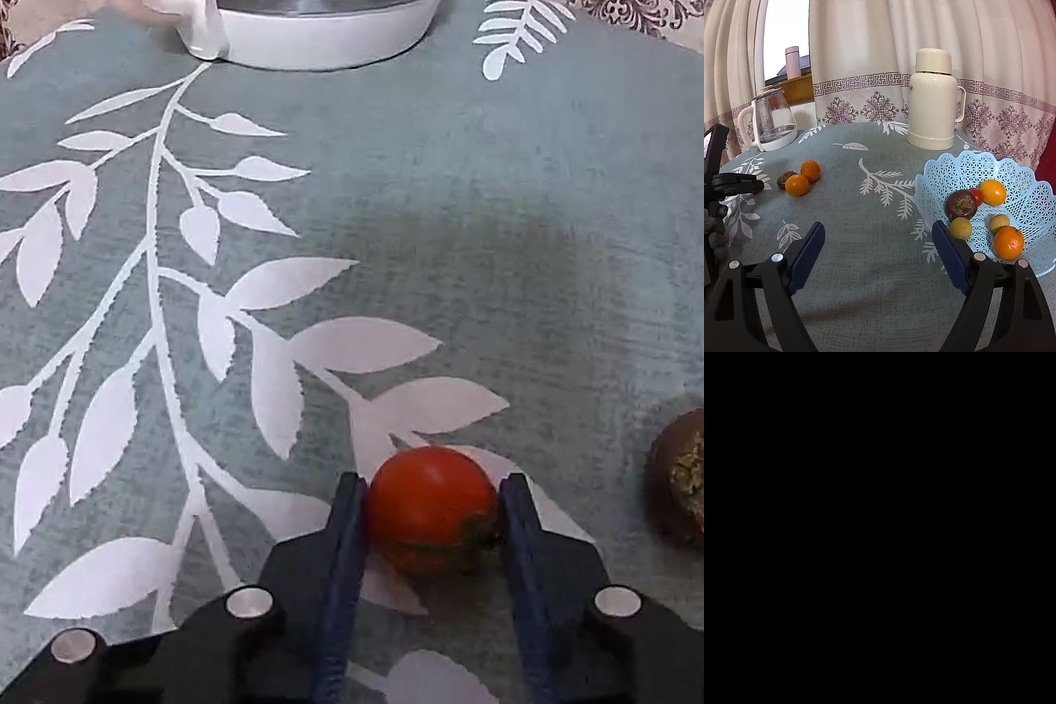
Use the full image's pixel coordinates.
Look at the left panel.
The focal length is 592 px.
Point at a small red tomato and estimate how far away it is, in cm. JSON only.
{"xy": [429, 519], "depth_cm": 10.8}
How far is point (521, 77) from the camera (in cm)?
27.7
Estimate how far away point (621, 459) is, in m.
0.14
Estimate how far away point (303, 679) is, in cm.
6.5
